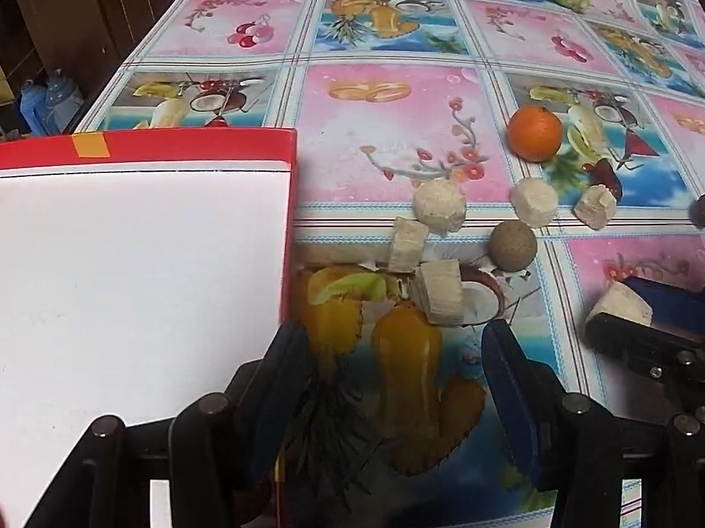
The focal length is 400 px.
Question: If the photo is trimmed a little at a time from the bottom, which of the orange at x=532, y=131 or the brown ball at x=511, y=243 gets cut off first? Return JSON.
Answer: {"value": "the brown ball"}

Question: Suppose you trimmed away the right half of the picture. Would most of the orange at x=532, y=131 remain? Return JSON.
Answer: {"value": "no"}

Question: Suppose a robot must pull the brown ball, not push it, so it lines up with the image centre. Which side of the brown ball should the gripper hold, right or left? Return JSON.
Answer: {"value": "left"}

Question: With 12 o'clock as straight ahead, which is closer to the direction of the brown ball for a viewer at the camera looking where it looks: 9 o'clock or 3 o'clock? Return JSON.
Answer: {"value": "3 o'clock"}

